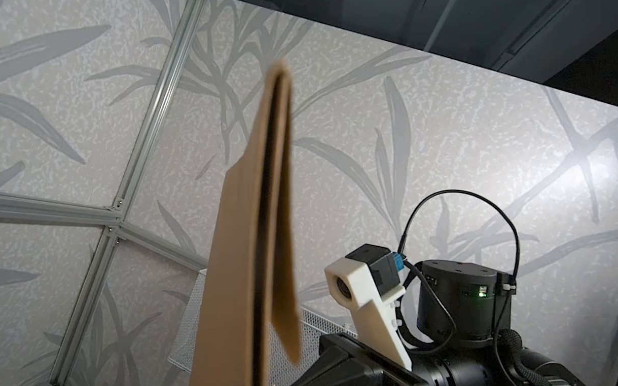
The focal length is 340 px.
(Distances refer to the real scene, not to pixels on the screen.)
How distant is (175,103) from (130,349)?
0.568m

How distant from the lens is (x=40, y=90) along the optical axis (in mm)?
482

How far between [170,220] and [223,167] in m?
0.175

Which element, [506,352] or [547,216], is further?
[547,216]

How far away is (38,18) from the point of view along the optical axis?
17.64 inches

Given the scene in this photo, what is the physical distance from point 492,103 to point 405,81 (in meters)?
0.171

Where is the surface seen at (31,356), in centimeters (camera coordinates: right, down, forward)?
(-59.6, 33.2, 62.3)

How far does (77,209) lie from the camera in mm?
605

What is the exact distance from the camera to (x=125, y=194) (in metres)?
0.753

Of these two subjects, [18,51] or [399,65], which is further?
[399,65]

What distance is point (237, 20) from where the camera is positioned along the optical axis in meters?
0.821

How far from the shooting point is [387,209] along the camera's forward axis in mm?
762

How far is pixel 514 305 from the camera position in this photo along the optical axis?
73.5 cm

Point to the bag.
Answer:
(237, 276)

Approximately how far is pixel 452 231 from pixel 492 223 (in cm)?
7.3

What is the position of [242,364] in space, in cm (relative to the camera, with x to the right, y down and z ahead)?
(-1.7, 4.1, 8.3)

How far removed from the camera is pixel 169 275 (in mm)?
751

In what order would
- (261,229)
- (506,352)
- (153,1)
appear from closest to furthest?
(261,229) → (506,352) → (153,1)
